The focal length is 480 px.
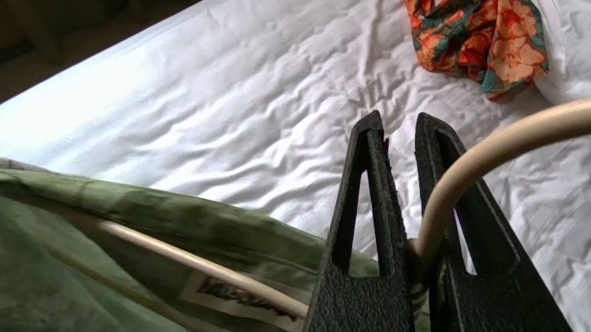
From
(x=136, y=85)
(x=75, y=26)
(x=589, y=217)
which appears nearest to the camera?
(x=589, y=217)

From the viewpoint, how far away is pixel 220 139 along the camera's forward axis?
0.815 metres

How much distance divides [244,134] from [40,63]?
124.3 cm

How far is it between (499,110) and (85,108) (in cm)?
72.2

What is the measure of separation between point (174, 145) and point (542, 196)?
24.27 inches

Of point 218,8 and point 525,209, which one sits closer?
point 525,209

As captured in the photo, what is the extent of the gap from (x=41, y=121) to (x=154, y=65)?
7.72 inches

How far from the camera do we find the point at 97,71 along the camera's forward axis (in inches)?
34.41

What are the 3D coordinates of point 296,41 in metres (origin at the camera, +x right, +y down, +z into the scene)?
(0.004, -0.237, 0.917)

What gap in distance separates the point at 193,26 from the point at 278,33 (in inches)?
6.20

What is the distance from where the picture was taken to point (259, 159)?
80.0 centimetres

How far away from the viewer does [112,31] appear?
1.850 meters

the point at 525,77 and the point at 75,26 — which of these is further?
the point at 75,26

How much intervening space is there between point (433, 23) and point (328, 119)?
0.945 ft

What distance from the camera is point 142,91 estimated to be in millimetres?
855

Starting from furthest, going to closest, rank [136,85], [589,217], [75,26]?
[75,26]
[136,85]
[589,217]

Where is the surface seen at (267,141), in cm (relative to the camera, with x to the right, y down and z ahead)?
(-4.3, -4.2, 81.6)

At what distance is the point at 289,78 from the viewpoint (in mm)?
877

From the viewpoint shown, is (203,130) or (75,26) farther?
(75,26)

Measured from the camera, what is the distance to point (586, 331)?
65.2cm

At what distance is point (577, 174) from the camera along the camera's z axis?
78.1 cm

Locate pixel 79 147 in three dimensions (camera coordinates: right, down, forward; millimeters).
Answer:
(-332, -30, 804)

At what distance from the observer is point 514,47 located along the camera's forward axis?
802mm
